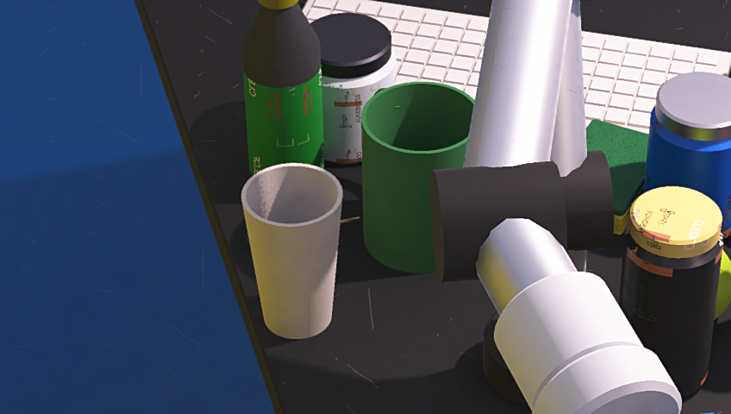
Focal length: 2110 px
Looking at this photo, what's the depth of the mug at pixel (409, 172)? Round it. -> About 1.5m from the camera.
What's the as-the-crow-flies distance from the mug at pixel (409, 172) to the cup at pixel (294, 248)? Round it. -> About 0.1m apart.
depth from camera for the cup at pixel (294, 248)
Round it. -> It's about 1.4m away.
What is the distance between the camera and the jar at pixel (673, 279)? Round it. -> It's roughly 1.3m from the lens.
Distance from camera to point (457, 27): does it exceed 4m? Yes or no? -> no
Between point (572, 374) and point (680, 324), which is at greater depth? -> Point (680, 324) is further away.
